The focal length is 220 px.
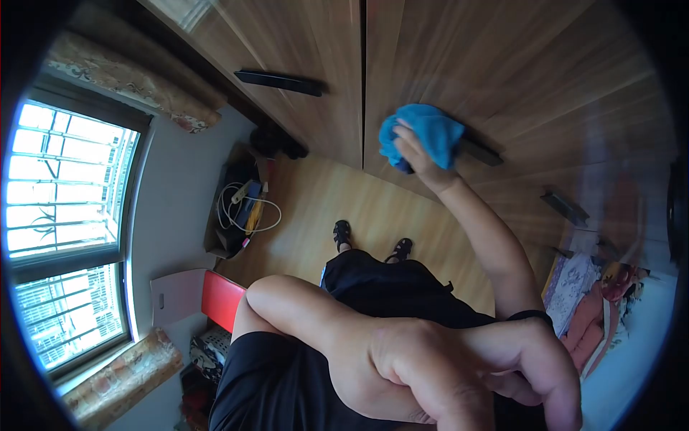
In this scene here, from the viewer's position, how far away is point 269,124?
1.380 metres

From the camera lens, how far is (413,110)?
339 millimetres

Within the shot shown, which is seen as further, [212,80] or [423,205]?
[423,205]

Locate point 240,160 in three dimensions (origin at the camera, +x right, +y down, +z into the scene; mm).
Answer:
(-659, -326, 1228)

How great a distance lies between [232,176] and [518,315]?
4.679ft

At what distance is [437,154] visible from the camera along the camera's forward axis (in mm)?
342

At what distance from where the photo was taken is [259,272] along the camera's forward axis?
1555 mm

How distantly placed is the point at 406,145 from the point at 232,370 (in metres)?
0.422

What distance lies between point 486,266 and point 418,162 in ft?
0.775

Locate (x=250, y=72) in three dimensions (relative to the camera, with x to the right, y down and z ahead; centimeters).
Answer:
(-22.2, -32.5, 39.8)

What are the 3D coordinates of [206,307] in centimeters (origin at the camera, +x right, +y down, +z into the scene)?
(-93.0, 61.9, 115.2)

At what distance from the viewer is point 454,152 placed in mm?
347

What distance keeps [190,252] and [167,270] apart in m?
0.220

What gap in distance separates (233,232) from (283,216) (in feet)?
1.286

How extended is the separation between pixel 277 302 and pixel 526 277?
1.298 feet

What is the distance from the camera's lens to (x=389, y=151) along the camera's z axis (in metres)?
0.426

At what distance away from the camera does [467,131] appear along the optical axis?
345 millimetres

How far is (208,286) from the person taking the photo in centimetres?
115.4

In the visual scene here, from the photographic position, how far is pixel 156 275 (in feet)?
2.529
